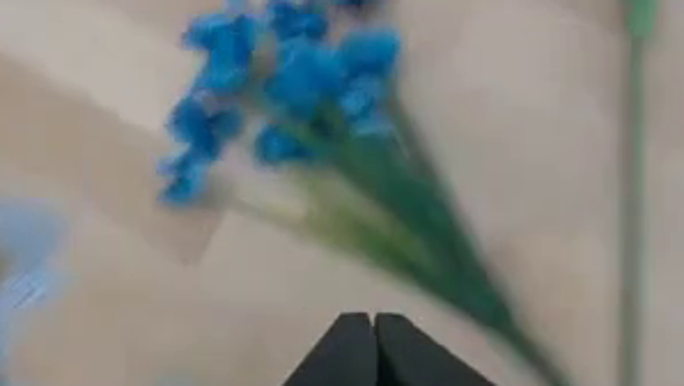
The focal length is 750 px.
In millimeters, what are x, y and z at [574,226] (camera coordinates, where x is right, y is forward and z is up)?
(105, 338, -15)

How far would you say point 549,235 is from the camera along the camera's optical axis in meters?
0.34

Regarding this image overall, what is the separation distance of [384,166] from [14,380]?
0.22m

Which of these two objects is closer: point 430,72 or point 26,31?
point 430,72

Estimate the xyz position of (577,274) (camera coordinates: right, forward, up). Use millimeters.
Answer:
(105, 335, -37)

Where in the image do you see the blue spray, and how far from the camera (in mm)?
(283, 83), 315 mm

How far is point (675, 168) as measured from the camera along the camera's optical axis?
13.14 inches

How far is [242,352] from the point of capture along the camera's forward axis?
35.5 centimetres

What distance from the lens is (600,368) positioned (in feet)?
1.08

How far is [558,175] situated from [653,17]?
0.08m

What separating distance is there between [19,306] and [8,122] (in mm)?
100

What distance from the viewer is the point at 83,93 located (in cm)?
38.6

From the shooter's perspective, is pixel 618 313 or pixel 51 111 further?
pixel 51 111

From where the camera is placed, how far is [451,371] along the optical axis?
0.274ft

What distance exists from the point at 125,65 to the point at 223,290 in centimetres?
13.0

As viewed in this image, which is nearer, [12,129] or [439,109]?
[439,109]

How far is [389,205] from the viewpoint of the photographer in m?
0.34

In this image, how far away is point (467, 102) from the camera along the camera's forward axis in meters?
0.35
